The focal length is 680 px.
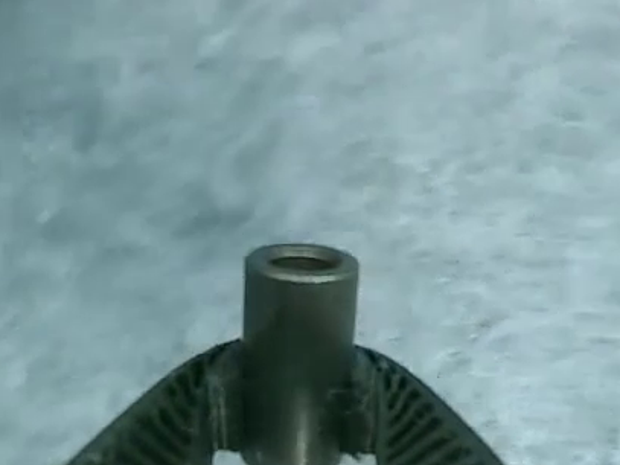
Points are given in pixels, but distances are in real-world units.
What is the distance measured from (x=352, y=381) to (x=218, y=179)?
6.8 cm

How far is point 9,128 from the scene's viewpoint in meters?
0.16

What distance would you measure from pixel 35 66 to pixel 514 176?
0.376 feet

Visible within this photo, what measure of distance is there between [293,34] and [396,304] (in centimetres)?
6.8

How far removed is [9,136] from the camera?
6.47 inches

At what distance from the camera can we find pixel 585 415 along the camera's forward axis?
0.16 metres

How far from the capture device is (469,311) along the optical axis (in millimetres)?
161

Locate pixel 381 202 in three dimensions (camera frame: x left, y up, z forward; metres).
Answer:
(-0.017, 0.007, 0.161)

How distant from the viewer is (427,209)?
16.1 centimetres

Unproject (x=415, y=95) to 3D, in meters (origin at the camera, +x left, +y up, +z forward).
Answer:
(-0.025, 0.032, 0.159)

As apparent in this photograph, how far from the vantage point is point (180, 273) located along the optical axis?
0.16 meters

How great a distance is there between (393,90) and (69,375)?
0.10 meters

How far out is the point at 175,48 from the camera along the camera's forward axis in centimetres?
16.2

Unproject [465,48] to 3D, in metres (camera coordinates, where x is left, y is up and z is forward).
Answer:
(-0.036, 0.043, 0.158)

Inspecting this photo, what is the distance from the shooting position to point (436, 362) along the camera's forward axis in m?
0.16

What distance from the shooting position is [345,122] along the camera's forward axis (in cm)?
16.0

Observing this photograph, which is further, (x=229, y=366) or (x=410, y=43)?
(x=410, y=43)

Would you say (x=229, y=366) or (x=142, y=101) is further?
(x=142, y=101)

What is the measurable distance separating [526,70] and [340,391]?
0.09m

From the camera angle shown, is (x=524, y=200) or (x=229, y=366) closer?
(x=229, y=366)

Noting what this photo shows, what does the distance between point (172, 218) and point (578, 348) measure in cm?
10.1
